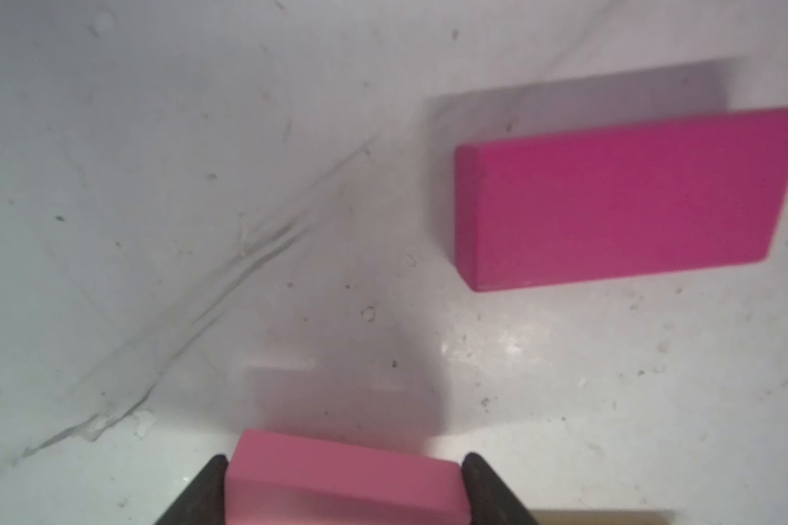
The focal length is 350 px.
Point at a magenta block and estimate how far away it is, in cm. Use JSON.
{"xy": [620, 199], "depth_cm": 6.7}
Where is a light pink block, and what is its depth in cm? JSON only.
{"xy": [344, 502], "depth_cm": 8.4}
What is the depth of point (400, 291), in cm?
8.9
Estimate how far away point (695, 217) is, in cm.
6.8
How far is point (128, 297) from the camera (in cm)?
9.2
